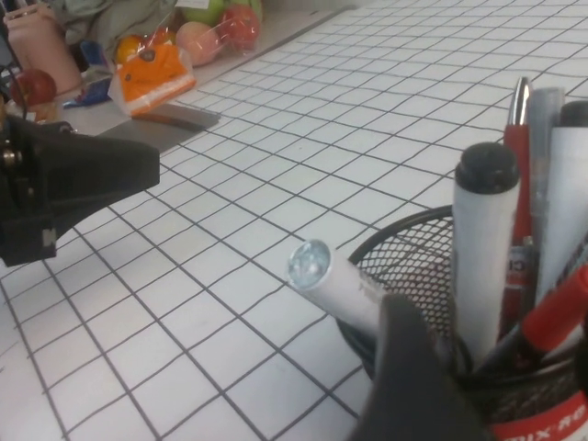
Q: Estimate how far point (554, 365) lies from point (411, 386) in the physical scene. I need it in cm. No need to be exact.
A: ~9 cm
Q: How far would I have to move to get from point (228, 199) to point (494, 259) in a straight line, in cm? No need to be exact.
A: ~38 cm
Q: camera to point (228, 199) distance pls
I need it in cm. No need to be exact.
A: ~51 cm
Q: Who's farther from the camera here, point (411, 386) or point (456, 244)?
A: point (456, 244)
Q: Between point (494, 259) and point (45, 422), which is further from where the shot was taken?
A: point (45, 422)
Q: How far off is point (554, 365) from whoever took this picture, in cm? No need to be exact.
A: ~14 cm
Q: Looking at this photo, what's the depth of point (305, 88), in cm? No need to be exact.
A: ~72 cm
